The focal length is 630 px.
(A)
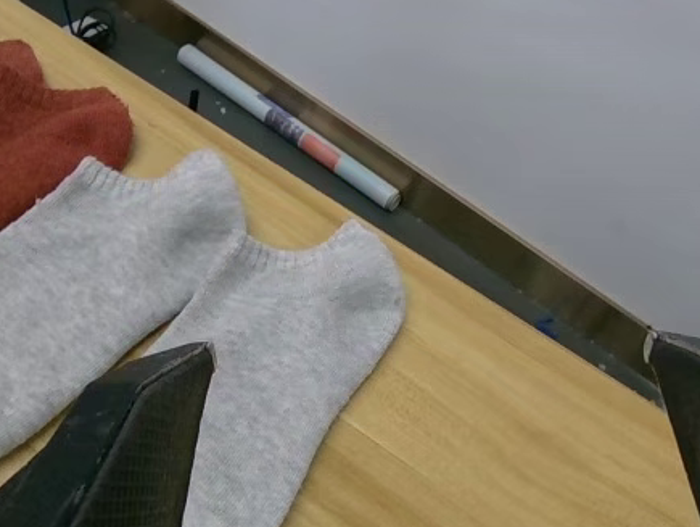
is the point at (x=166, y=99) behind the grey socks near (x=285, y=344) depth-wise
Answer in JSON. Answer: {"estimate": true}
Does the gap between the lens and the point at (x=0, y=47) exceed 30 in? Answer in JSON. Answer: {"estimate": false}
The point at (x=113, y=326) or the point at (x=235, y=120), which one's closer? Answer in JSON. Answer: {"estimate": "point at (x=113, y=326)"}
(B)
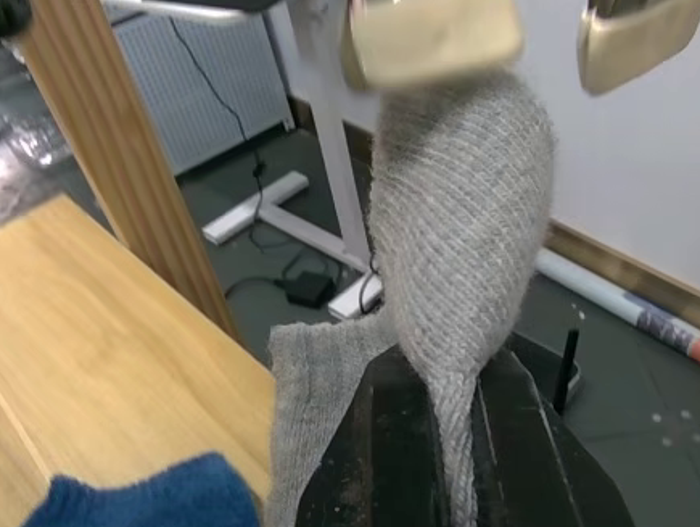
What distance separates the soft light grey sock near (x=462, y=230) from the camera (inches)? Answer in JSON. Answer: {"estimate_in": 3.1}
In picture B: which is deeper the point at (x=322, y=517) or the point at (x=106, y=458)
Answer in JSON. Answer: {"estimate": "point at (x=106, y=458)"}
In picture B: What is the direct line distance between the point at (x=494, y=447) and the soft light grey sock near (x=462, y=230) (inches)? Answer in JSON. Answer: {"estimate_in": 1.0}
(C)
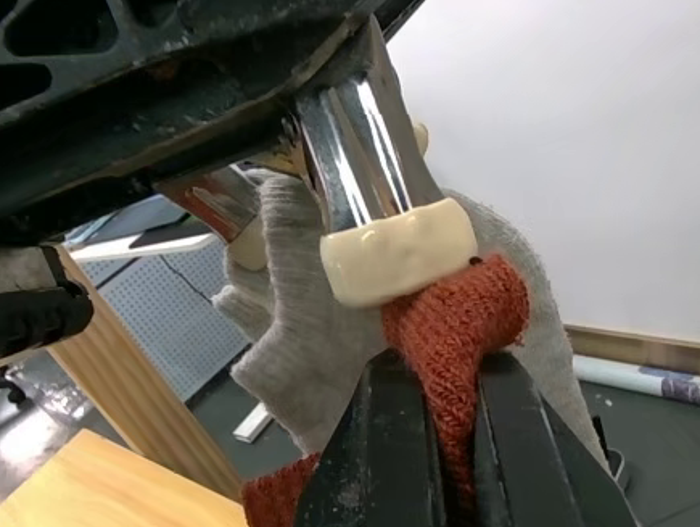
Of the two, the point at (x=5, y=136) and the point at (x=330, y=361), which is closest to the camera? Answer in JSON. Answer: {"estimate": "point at (x=5, y=136)"}
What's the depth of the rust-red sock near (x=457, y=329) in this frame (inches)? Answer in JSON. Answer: {"estimate_in": 3.2}
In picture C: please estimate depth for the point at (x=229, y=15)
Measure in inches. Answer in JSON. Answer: {"estimate_in": 3.2}
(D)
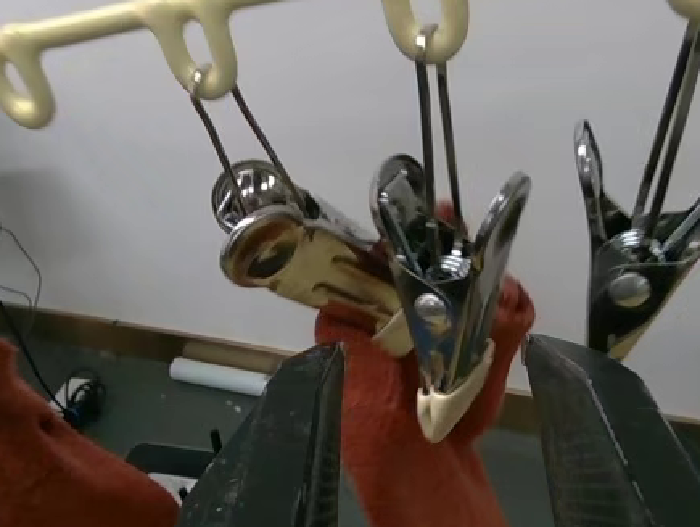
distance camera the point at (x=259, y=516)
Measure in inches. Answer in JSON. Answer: {"estimate_in": 2.5}
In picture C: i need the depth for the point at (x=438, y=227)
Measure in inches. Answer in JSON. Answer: {"estimate_in": 3.5}
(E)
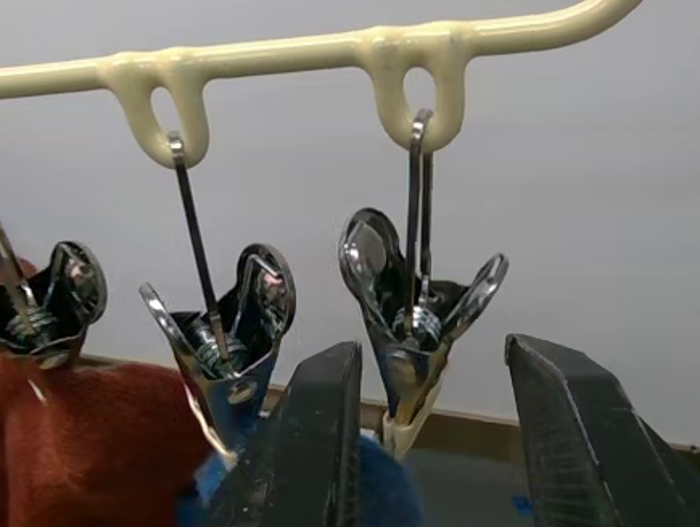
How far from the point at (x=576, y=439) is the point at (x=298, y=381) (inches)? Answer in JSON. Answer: {"estimate_in": 1.4}
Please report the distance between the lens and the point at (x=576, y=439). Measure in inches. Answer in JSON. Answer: {"estimate_in": 2.8}
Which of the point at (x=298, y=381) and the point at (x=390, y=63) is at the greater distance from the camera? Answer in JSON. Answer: {"estimate": "point at (x=390, y=63)"}
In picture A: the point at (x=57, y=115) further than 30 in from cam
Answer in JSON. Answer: {"estimate": false}
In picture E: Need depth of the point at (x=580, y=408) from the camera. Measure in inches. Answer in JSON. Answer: {"estimate_in": 2.9}
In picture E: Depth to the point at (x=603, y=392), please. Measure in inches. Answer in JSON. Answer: {"estimate_in": 3.0}
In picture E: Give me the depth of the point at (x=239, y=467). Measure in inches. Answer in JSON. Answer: {"estimate_in": 2.8}
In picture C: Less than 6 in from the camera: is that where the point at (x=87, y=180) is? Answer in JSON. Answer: {"estimate": true}
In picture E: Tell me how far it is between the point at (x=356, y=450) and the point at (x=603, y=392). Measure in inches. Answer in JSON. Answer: {"estimate_in": 1.3}
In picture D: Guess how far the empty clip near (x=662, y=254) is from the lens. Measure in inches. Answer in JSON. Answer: {"estimate_in": 6.1}
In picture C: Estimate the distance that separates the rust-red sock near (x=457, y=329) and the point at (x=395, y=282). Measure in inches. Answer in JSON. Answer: {"estimate_in": 0.5}
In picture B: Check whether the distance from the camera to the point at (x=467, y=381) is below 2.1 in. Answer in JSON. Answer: {"estimate": false}
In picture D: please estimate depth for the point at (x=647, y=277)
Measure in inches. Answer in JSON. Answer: {"estimate_in": 6.1}
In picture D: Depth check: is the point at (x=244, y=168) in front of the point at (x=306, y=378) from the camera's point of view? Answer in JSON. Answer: {"estimate": false}
